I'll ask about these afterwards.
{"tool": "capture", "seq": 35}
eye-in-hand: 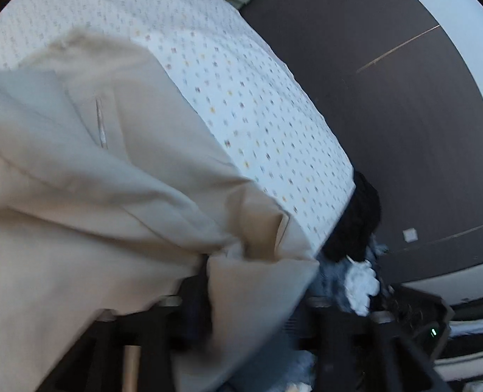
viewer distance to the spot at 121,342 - 5.1 cm
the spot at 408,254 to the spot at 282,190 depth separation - 88.2 cm
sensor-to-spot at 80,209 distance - 11.7 cm
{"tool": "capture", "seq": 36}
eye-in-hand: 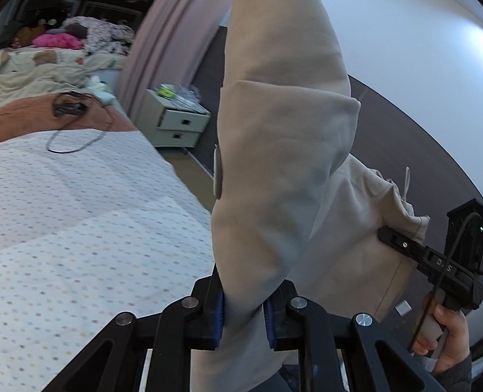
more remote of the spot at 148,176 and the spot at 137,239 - The spot at 148,176
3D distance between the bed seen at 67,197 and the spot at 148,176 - 27.9 cm
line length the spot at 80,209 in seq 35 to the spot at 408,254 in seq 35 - 169.0 cm
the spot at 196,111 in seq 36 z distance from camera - 148.7 cm
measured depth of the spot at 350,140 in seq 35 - 120.5 cm
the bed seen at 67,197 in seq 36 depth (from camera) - 43.5 cm
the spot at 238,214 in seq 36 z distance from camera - 8.2 cm
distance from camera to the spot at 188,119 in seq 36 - 144.3 cm
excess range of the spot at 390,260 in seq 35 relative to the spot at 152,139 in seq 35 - 110.2 cm
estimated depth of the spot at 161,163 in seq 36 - 75.5 cm
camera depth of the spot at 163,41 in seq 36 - 117.1 cm
